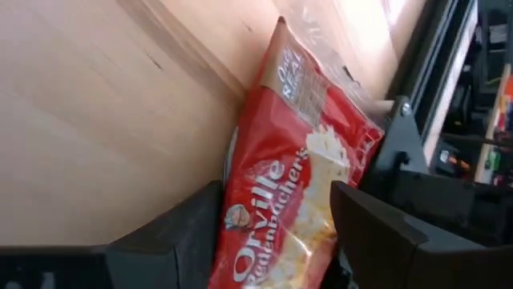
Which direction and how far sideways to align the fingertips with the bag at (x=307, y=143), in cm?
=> 1.3 cm to the right.
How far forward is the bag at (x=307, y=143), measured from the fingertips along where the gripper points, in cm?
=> 1.4 cm.
